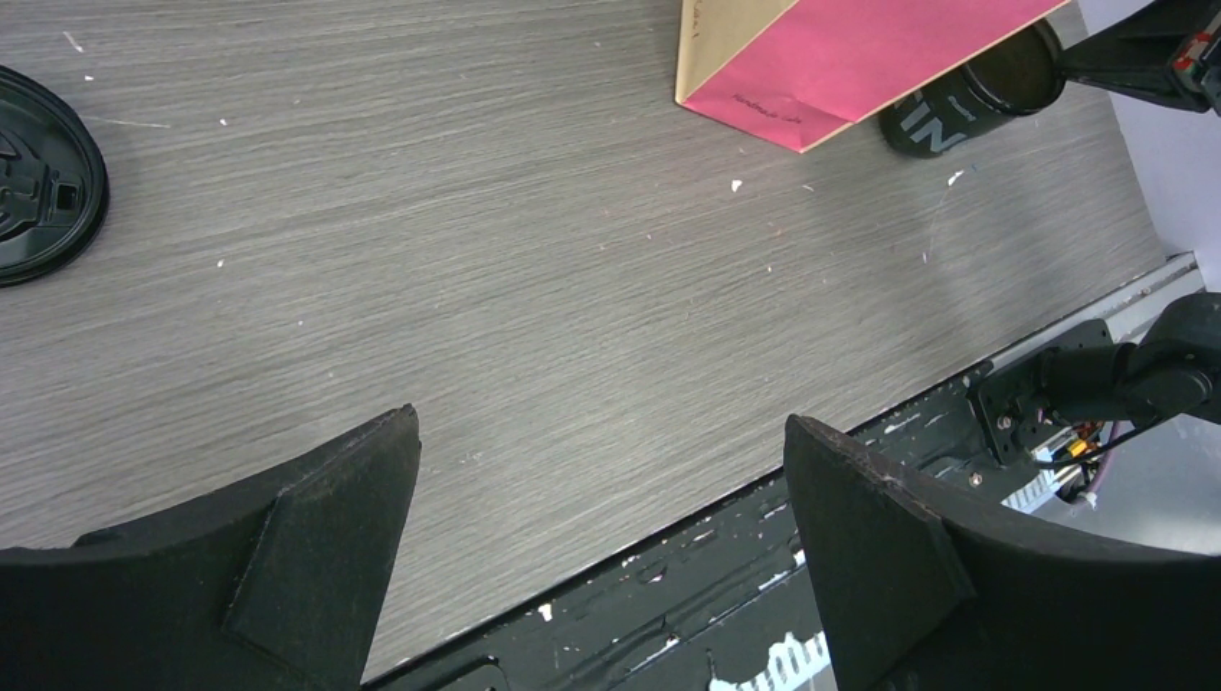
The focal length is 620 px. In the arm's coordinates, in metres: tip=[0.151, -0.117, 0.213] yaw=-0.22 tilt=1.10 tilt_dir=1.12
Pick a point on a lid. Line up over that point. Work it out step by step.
Lid: pixel (52, 169)
Spot straight below the gripper: (450, 442)
Offset right in the image ~ -0.179 m
Offset up in the image ~ 0.116 m
Image right, in the arm's axes = (cos(yaw), sin(yaw)) = (cos(-0.22), sin(-0.22)) = (0.976, -0.218)
Image up, in the arm's axes = (-sin(yaw), cos(yaw)) = (0.218, 0.976)
Move = offset right * image right + offset up * image up = -0.179 * (0.976, -0.218) + 0.116 * (0.218, 0.976) = (-0.149, 0.152) m
Goal = tip + move = (0.151, -0.117) + (-0.149, 0.152) = (0.002, 0.035) m
Distance to move = sqrt((-0.149)**2 + 0.152**2) = 0.213 m
Already lined up (within 0.02 m)? 0.213 >= 0.02, so no
